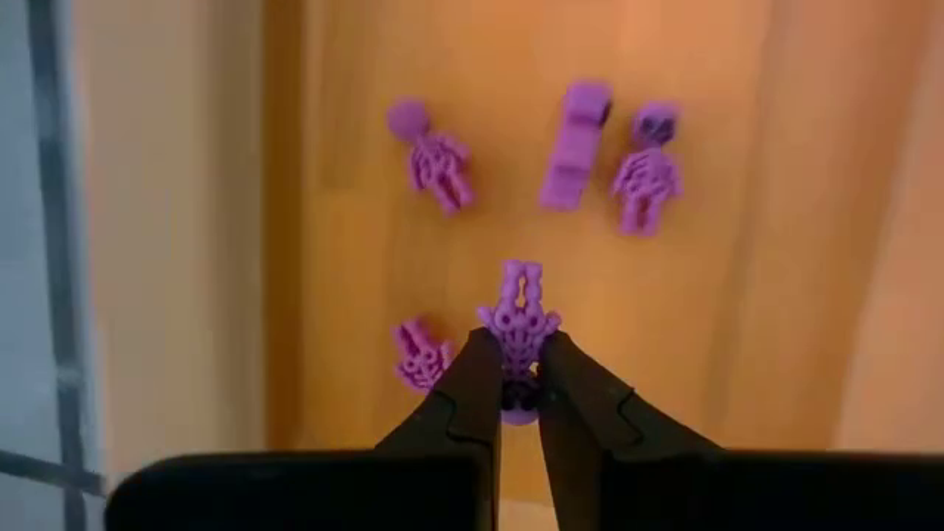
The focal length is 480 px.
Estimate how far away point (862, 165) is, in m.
0.125
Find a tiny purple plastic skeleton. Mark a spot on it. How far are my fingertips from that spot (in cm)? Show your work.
Where the fingertips would meet: pixel (520, 353), depth ~ 11.0 cm
Tiny purple plastic skeleton: pixel (437, 154), depth ~ 13.3 cm
Ahead = object depth - fingertip depth = 13.3 - 11.0 = 2.3 cm
Right of the fingertips ~ -2.1 cm
Down from the fingertips ~ -5.1 cm
Total distance = sqrt(ahead**2 + right**2 + down**2) = sqrt(2.3**2 + (-2.1)**2 + (-5.1)**2) = 6.0 cm
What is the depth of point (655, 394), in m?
0.145
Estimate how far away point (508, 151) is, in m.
0.140
